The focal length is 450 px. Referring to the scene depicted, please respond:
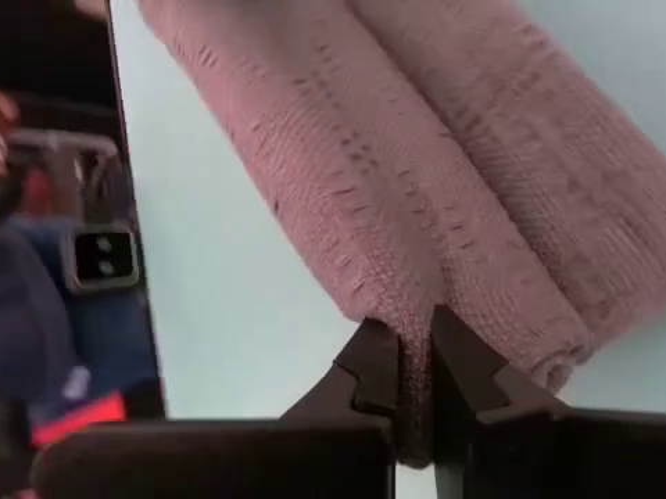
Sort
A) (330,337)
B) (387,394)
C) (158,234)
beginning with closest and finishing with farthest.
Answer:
(387,394) < (330,337) < (158,234)

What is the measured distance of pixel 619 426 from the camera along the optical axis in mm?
34

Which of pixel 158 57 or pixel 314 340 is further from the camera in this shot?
pixel 158 57

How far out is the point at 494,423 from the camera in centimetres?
5.7

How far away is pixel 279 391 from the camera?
257mm

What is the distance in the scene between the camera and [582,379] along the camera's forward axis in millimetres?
152

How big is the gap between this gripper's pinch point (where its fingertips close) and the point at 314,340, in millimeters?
139

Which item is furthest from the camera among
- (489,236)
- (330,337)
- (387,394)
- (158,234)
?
(158,234)

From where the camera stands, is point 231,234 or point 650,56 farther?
point 231,234

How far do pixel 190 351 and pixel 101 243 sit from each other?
5.42 inches

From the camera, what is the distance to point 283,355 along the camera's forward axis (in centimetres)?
25.5

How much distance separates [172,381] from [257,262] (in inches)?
5.24

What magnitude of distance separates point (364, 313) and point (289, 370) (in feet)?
0.52

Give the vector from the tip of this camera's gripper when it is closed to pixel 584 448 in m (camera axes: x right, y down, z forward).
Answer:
(0.006, -0.001, -0.070)

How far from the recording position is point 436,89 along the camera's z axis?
148 mm

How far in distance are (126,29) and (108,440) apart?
45.9cm

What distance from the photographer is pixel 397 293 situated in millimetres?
105

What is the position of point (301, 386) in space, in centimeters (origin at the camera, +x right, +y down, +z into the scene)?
(-1.7, 7.4, 24.6)

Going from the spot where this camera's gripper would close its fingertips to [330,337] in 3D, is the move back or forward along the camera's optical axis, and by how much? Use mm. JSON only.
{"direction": "forward", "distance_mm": 126}

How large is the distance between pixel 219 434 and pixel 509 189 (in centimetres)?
12.3

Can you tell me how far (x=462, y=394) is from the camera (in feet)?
0.22

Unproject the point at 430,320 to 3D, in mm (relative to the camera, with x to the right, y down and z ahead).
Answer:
(21, 15, 94)

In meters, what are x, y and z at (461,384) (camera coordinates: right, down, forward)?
(0.020, 0.021, 0.068)

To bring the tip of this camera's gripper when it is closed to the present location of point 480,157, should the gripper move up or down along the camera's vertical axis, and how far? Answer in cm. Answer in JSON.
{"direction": "up", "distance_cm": 4.8}

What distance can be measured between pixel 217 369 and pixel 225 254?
0.247 feet

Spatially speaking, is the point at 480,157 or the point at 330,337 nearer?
the point at 480,157

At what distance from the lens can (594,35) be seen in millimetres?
149
